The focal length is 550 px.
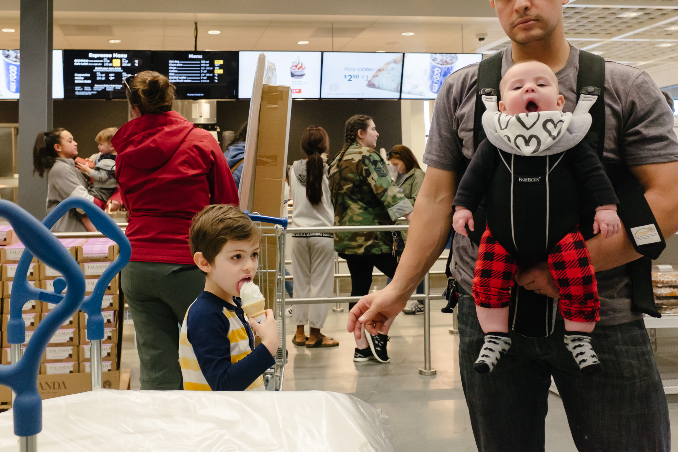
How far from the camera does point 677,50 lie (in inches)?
415

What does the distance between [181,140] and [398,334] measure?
326 centimetres

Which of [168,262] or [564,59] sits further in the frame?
[168,262]

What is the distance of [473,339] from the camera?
4.44 feet

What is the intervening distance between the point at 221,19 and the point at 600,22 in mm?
5187

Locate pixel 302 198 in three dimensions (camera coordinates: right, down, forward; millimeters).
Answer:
(-304, -227, 4594)

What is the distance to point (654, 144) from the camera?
1147 millimetres

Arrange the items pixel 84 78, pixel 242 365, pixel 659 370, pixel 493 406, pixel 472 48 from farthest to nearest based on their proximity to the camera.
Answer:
pixel 472 48 → pixel 84 78 → pixel 659 370 → pixel 242 365 → pixel 493 406

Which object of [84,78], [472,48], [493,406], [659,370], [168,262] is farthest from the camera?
[472,48]

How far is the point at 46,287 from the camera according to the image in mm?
3211

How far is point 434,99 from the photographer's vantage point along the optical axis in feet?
25.1

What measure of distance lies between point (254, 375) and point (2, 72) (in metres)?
6.41

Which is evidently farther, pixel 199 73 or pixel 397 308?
pixel 199 73

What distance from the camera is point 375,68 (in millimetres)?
6930

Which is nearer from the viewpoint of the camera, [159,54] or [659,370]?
[659,370]

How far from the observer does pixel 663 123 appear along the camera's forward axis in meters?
1.15

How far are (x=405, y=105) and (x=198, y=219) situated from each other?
729 centimetres

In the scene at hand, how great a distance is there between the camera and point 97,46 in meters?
7.59

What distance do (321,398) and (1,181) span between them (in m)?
8.76

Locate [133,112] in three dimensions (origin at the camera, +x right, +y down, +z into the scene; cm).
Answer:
(-99, -54, 266)

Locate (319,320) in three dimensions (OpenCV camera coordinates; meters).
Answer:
(-0.17, 0.80, 4.67)

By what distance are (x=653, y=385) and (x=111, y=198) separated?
14.5 ft

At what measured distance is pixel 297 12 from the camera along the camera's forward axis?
625 cm
